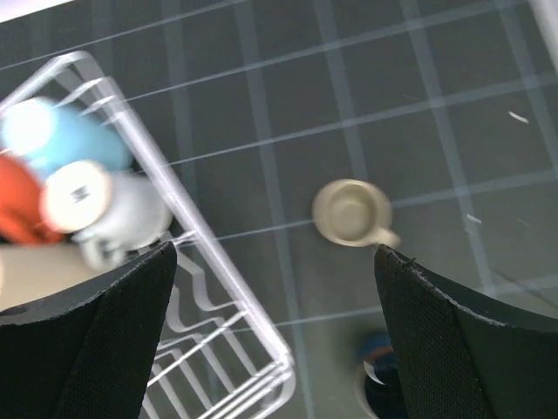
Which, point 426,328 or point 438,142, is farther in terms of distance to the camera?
point 438,142

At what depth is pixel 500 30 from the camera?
400 millimetres

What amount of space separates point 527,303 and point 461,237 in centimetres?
8.9

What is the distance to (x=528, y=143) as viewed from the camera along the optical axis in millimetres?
373

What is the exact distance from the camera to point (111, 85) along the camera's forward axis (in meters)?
0.478

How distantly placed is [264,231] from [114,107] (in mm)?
275

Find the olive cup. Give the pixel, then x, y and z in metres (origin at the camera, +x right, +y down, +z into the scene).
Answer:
[353,212], at (0.082, 0.004, 0.386)

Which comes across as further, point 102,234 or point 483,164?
point 483,164

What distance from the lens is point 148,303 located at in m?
0.117

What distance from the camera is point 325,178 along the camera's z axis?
0.404 meters

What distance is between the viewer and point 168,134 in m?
0.450

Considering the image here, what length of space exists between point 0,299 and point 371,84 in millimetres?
434

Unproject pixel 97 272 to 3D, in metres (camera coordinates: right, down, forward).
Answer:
(-0.198, 0.069, 0.366)

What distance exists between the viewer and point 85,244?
0.337m

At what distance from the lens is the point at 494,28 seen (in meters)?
0.402

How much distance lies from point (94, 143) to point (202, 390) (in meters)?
0.301

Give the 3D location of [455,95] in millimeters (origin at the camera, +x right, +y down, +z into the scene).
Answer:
(205, -133, 396)
